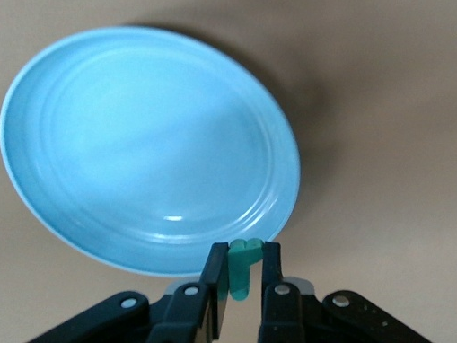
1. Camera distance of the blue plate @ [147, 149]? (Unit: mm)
about 249 mm
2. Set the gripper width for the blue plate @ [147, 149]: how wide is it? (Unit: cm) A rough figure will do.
about 19 cm
